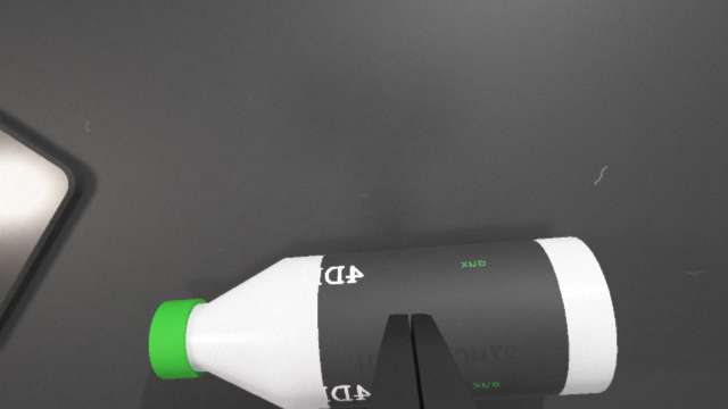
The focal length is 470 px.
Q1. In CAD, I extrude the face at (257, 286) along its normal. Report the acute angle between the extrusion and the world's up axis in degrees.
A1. approximately 63°

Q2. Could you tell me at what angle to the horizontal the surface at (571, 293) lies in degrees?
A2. approximately 30°

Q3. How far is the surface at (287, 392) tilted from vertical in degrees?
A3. approximately 62°

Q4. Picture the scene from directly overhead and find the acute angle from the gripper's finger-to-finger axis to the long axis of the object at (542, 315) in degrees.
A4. approximately 4°

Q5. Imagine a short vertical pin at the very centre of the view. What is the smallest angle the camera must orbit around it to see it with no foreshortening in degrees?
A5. approximately 86°

